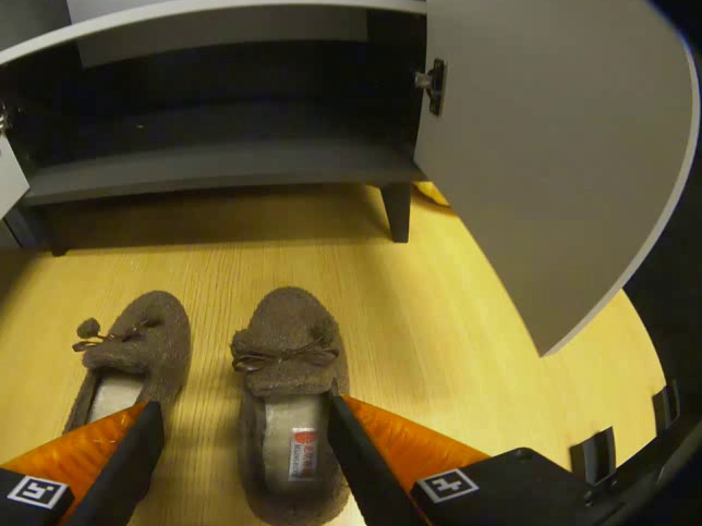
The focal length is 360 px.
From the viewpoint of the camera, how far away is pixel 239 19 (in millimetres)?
440

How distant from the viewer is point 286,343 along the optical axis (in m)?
0.243

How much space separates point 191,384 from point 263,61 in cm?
57.8

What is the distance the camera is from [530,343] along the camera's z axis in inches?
14.13

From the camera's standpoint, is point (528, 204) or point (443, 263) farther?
point (443, 263)

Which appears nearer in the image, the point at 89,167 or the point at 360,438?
the point at 360,438

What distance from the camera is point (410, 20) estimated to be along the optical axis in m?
0.288

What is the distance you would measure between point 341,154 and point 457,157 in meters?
0.151

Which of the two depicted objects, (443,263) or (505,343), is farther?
(443,263)

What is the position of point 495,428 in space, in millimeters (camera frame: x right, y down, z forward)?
(152, 171, 281)

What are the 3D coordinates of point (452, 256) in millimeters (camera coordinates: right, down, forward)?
(137, -9, 451)

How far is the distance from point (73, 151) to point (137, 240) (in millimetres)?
186

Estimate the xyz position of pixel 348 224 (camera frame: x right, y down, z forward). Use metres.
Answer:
(-0.003, -0.058, 0.476)

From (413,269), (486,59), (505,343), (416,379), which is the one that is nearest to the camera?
(486,59)

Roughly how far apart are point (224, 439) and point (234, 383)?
0.061 metres

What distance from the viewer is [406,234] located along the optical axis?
45.1 cm

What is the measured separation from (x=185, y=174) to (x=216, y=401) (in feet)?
0.847

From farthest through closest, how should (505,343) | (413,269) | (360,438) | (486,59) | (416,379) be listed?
(413,269) → (505,343) → (416,379) → (486,59) → (360,438)

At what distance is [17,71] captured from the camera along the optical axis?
212 mm

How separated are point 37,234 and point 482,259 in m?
0.641

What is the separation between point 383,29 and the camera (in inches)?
16.23

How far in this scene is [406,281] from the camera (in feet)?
1.336

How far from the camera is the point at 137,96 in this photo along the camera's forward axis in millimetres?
480
